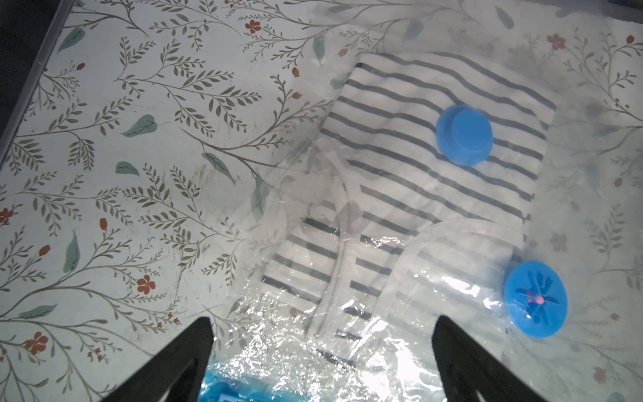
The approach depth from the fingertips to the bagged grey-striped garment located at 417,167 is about 14 cm.
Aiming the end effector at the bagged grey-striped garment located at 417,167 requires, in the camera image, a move up.
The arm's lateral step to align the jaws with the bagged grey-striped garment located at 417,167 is 9 cm right.
